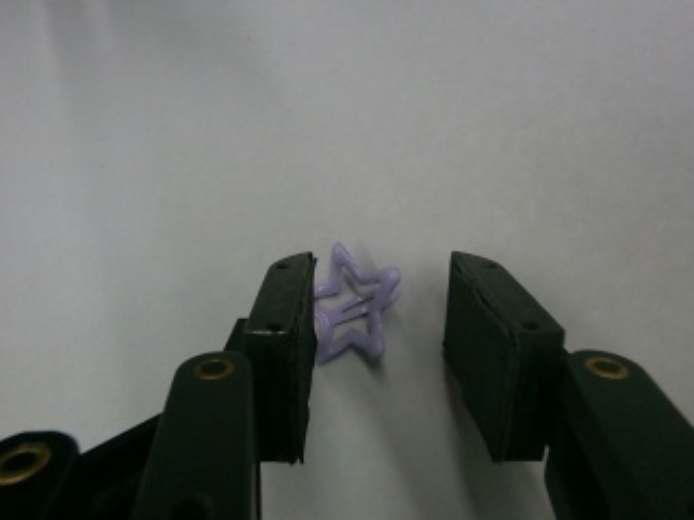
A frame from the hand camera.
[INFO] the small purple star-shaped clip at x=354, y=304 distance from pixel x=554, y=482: 6cm
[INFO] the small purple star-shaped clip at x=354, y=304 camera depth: 12cm
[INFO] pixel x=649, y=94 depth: 13cm
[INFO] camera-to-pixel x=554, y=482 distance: 7cm
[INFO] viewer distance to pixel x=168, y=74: 16cm
